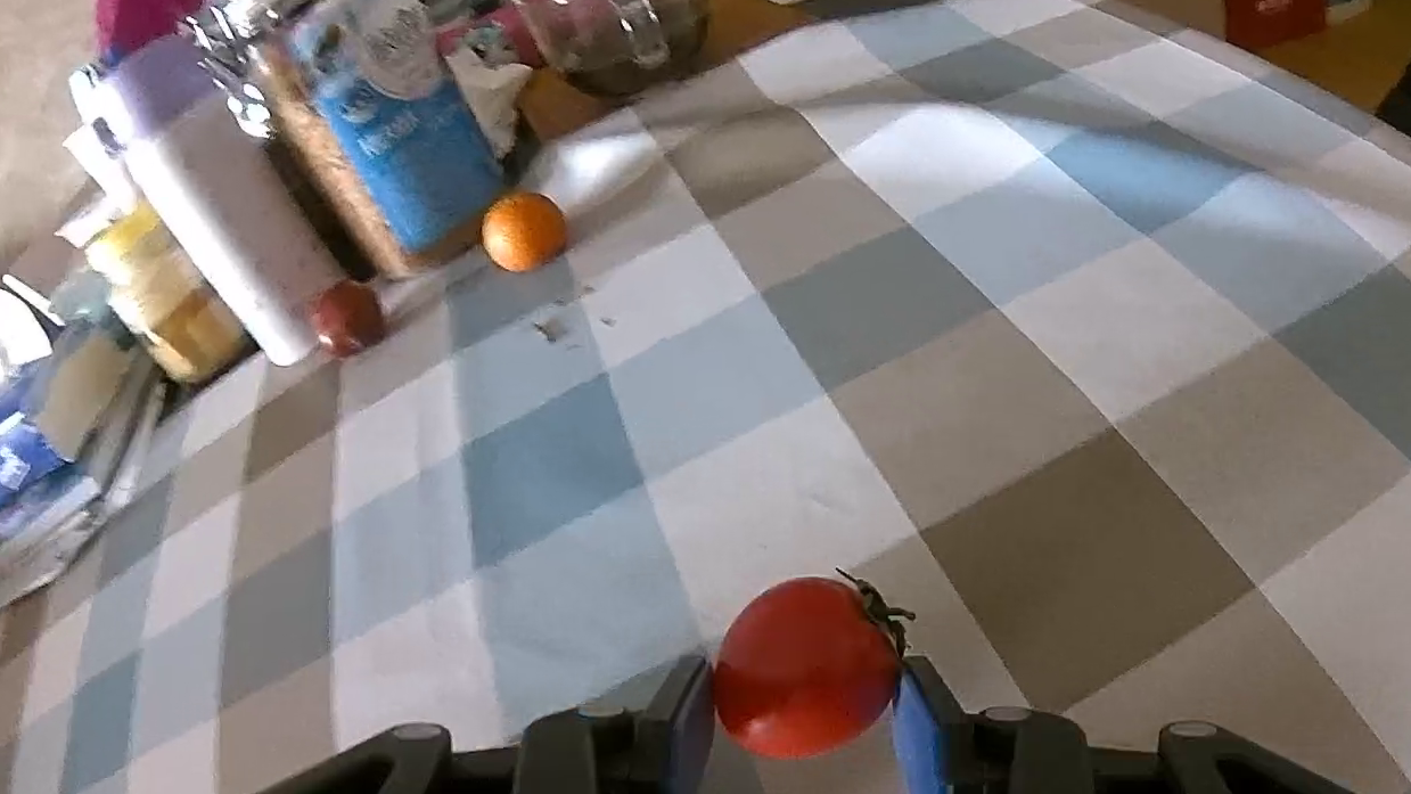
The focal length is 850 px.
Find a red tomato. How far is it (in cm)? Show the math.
Location: (807, 664)
Edges: (792, 756), (824, 578)
Apparent span = √((824 − 792)² + (756 − 578)²) = 181 px
Physical span ≈ 2.9 cm
Depth = focal length × physical span / apparent span = 850 × 2.9 / 181 = 13.6 cm
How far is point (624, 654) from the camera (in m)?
0.222
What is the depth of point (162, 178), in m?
0.302
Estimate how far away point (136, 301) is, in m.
0.372
